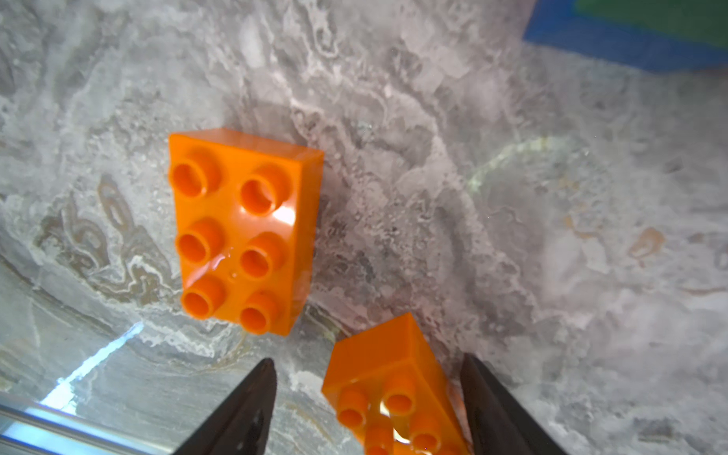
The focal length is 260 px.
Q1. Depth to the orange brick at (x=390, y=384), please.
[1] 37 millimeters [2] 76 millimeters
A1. 2

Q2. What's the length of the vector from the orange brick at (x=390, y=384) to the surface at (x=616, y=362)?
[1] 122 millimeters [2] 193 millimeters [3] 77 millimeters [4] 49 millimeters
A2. 3

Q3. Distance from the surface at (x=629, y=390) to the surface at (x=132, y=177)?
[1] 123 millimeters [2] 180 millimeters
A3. 2

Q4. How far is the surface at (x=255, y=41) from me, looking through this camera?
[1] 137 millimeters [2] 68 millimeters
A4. 2

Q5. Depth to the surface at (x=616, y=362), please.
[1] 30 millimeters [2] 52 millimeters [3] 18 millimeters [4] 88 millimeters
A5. 4

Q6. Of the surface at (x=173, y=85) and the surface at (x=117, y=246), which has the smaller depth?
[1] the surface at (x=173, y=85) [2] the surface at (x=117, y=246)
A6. 1

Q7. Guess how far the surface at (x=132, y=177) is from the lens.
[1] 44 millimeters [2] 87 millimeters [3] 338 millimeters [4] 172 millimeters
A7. 2

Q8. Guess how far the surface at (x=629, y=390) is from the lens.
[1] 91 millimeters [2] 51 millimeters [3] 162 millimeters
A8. 1

